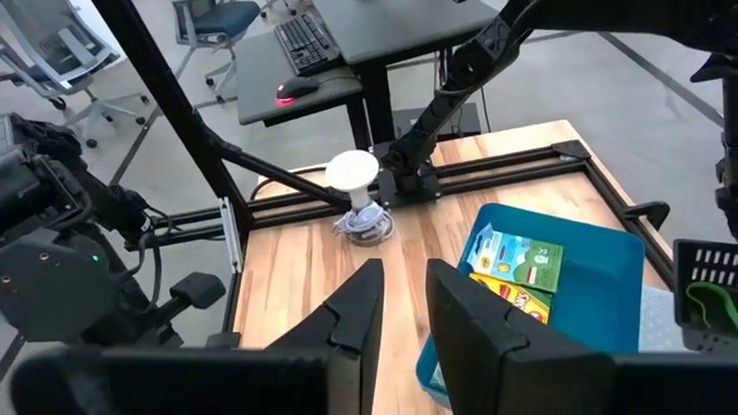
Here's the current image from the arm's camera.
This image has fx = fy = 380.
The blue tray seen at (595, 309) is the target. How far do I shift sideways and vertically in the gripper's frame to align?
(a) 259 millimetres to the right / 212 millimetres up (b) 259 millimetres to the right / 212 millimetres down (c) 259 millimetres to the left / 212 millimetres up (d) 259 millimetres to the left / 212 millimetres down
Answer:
b
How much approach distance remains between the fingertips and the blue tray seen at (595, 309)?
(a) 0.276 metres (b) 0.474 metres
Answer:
a
